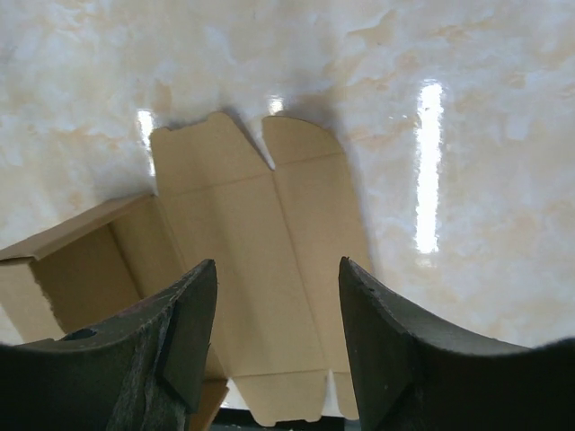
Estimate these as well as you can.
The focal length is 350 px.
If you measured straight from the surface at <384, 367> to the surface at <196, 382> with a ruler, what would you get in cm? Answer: About 6.0 cm, straight-line.
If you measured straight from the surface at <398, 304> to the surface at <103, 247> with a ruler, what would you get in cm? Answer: About 23.7 cm, straight-line.
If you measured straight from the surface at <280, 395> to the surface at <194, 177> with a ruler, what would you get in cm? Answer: About 20.5 cm, straight-line.
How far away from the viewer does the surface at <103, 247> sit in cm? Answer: I'd say 26.2 cm.
